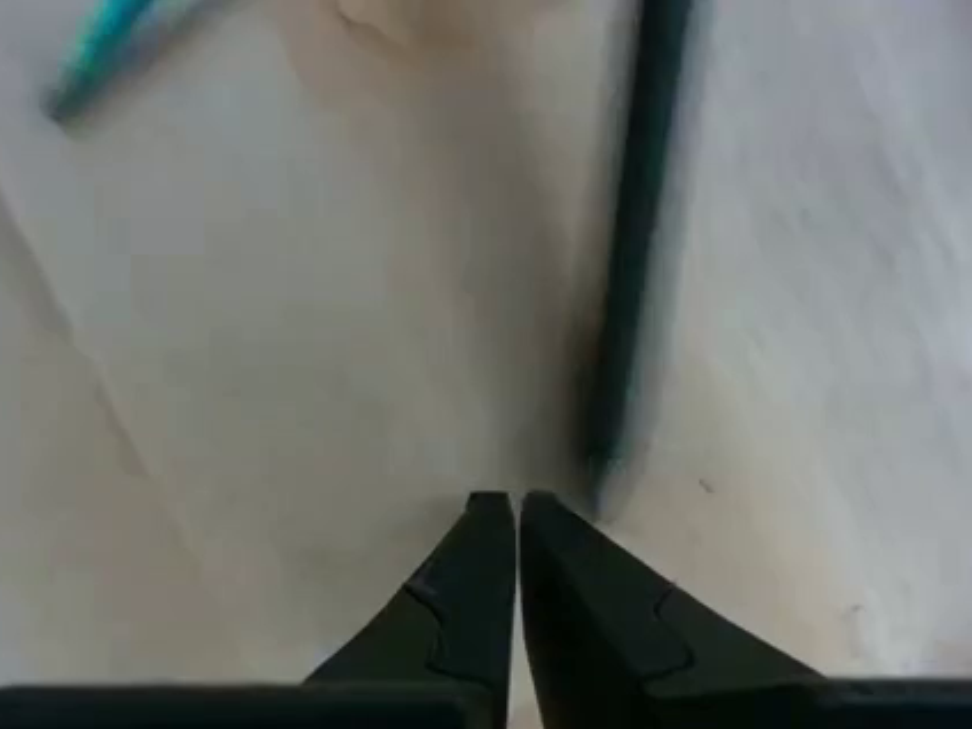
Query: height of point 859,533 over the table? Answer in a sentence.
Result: Point 859,533 is 0.0cm above the table.
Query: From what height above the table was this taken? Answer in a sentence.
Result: The camera is 11.1cm above the table.
